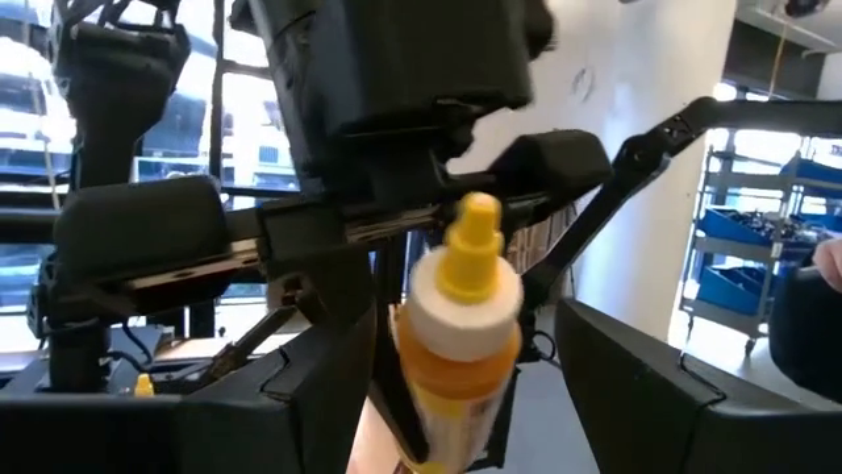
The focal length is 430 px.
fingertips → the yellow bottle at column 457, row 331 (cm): 1.4
